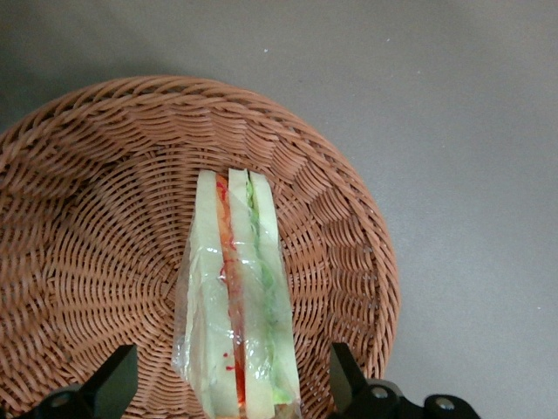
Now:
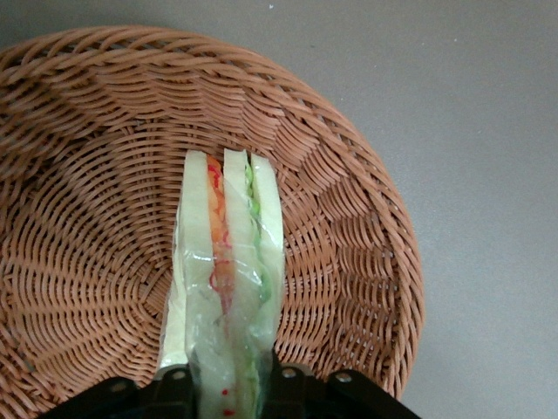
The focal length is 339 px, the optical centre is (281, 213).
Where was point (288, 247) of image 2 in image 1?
[285, 248]
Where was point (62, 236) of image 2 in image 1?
[96, 244]
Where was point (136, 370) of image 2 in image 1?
[159, 358]
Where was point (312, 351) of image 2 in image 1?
[309, 338]
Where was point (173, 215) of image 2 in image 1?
[188, 223]
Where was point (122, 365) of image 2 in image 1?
[147, 353]
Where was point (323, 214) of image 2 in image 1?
[314, 219]
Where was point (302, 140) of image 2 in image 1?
[294, 158]
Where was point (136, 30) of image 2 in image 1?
[162, 79]
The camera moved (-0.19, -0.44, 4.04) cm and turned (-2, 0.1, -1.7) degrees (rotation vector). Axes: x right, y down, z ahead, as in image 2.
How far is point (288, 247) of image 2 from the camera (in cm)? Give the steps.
In image 1: (285, 248)
Lens distortion: small
Without the rotation = (285, 248) rotated by (2, -0.1, 1.7) degrees = (284, 236)
Shift in y = 236 - 247 = -11 px
Pixels from centre = 236 - 213 = 23 px
Depth = (focal length * move down - pixels from centre * move ahead) / shift = (339 * (-0.44) - 23 * 4.04) / (-11) = (-149.16 - 92.92) / (-11) = -242.08 / (-11) = 22.0 cm
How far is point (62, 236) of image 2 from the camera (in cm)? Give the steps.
In image 1: (96, 244)
Lens distortion: small
Without the rotation = (96, 244) rotated by (2, -0.1, 1.7) degrees = (95, 227)
Shift in x = 95 - 62 = 33 px
Pixels from centre = 95 - 281 = -186 px
Depth = (focal length * move right - pixels from centre * move ahead) / shift = (339 * (-0.19) - (-186) * 4.04) / 33 = (-64.41 - (-751.44)) / 33 = 687.03 / 33 = 20.8 cm
